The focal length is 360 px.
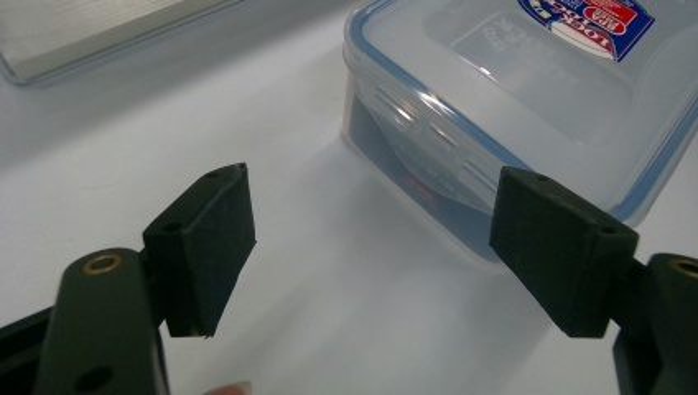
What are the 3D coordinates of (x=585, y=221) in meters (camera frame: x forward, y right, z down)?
(0.073, 0.049, 0.005)

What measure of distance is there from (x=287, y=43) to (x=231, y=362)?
0.18 meters

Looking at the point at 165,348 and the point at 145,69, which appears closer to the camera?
the point at 165,348

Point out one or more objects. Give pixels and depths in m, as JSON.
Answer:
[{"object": "box", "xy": [494, 106], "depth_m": 0.124}]

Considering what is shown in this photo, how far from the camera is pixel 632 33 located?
147 millimetres

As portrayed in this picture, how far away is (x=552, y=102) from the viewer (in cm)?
12.7

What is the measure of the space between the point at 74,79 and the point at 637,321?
9.84 inches

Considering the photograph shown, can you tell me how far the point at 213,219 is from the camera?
8.1 cm

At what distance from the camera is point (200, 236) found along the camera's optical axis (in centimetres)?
7.5

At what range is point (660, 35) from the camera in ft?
0.49

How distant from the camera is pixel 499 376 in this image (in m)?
0.15

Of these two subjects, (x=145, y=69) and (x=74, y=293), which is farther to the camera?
(x=145, y=69)

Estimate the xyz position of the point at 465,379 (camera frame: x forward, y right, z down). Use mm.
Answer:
(144, 47, 73)

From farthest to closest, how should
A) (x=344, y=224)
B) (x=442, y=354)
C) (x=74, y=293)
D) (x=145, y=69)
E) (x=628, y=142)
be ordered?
(x=145, y=69) → (x=344, y=224) → (x=442, y=354) → (x=628, y=142) → (x=74, y=293)

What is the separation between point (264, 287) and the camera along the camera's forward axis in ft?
0.49

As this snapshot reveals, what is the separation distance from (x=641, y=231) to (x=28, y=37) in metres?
0.34

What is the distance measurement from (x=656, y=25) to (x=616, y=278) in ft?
0.47

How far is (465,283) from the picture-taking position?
0.536ft
